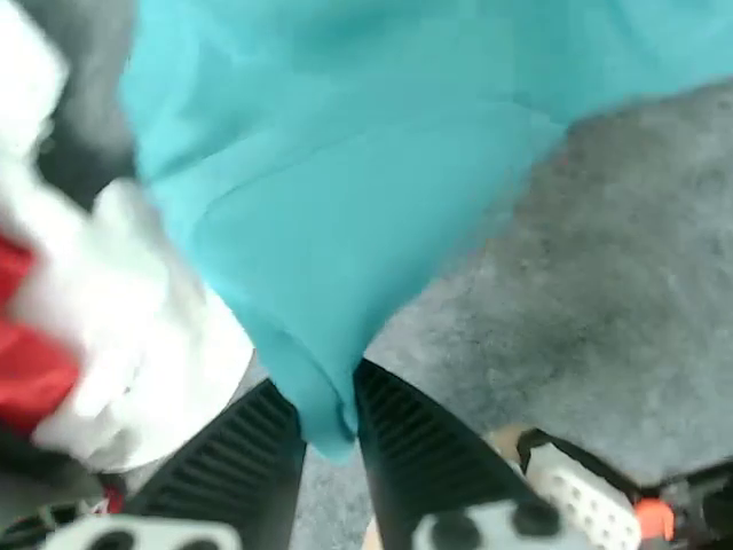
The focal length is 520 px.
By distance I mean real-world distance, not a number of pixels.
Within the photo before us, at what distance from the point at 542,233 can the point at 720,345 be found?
0.093 metres

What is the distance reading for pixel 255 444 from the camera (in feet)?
0.321

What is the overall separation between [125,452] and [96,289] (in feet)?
0.260

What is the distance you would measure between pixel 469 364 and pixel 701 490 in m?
0.126

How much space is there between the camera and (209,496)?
85 mm

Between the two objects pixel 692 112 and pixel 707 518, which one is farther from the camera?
pixel 707 518

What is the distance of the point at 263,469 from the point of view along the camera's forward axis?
0.304 feet

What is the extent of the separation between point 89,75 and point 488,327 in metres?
0.178

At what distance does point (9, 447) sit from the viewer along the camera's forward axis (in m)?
0.167

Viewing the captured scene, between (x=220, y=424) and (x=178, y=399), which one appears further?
(x=178, y=399)

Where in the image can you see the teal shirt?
[345,172]

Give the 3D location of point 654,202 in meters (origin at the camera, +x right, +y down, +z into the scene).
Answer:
(0.109, -0.028, 0.196)

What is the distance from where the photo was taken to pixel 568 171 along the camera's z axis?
19.3 cm

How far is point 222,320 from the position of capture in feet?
0.671

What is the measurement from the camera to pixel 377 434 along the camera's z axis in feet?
0.341

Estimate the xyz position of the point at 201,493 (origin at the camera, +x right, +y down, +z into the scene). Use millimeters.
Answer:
(-27, 35, 85)

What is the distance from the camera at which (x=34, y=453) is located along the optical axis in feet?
0.566

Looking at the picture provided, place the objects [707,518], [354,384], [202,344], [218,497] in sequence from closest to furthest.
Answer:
[218,497] < [354,384] < [202,344] < [707,518]
